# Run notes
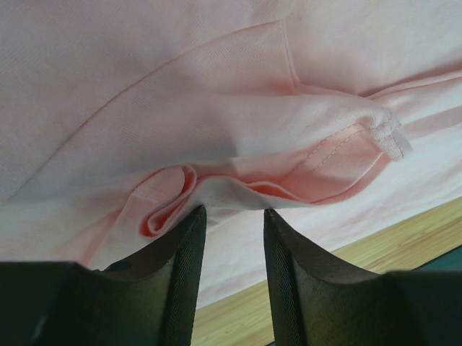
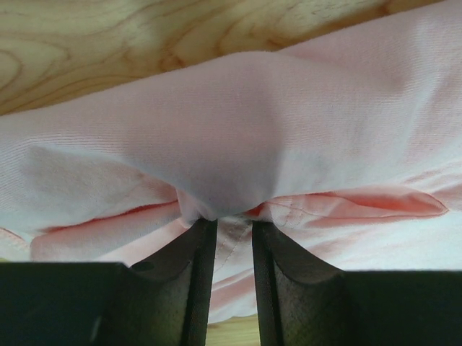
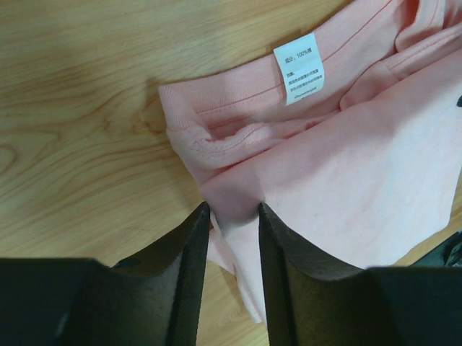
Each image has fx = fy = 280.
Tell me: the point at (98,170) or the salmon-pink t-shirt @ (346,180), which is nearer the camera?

The point at (98,170)

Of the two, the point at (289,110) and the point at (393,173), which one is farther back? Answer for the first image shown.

The point at (393,173)

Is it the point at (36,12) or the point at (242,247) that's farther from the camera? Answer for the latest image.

The point at (242,247)

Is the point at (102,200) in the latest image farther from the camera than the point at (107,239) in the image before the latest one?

Yes

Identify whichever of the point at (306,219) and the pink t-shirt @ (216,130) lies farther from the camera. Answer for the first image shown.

The point at (306,219)

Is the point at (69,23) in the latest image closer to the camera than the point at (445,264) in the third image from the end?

Yes

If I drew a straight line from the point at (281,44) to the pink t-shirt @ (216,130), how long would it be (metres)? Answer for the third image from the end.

About 0.042 m

